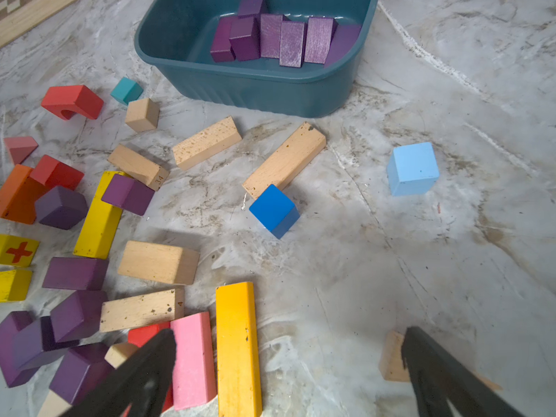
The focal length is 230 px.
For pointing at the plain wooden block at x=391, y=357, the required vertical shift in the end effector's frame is down.
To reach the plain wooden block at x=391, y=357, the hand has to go right.
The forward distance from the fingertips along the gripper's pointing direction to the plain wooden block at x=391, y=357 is 3 centimeters.
